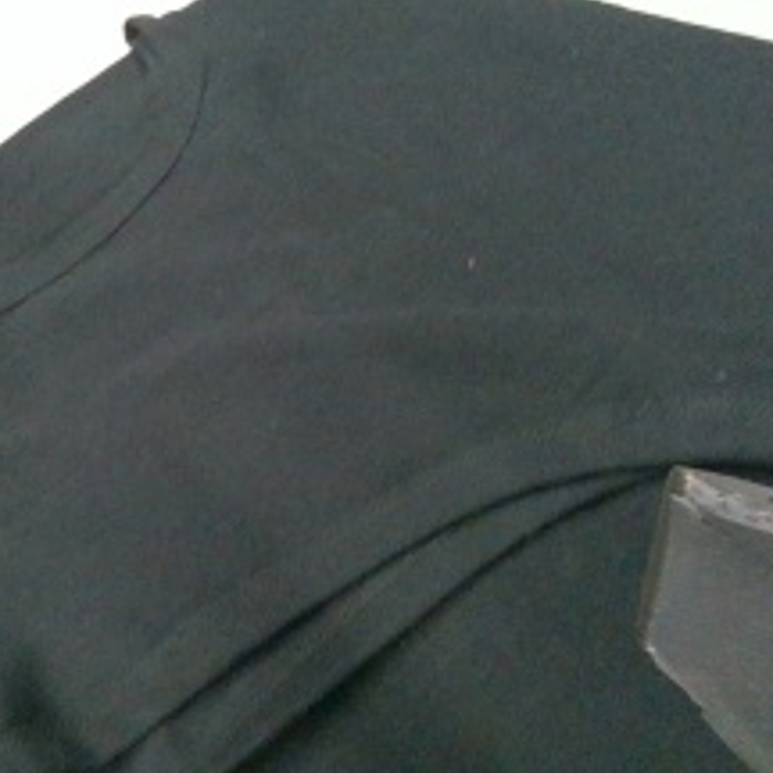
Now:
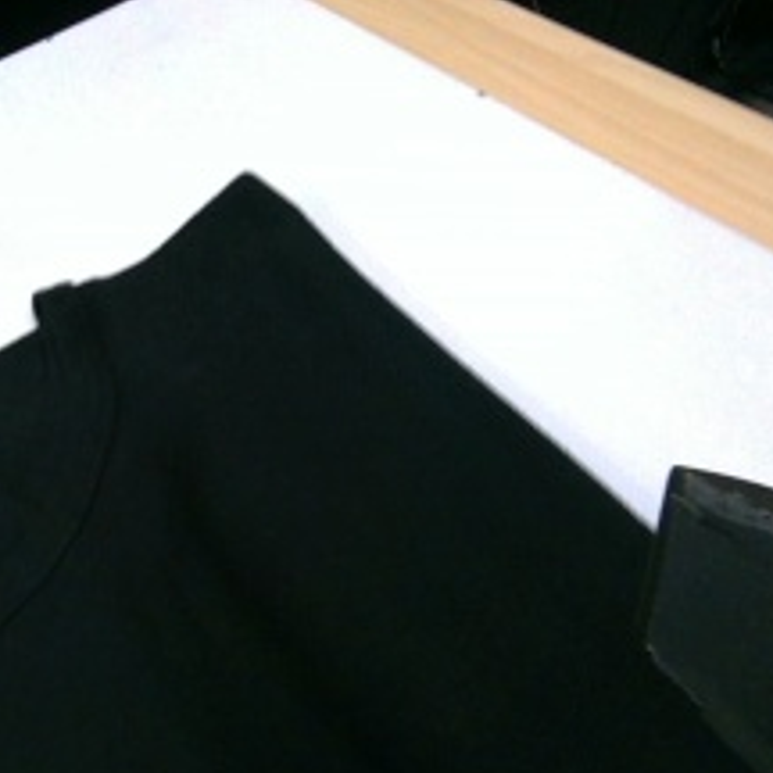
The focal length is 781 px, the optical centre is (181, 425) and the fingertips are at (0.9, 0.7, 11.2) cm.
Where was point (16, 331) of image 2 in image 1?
[116, 56]
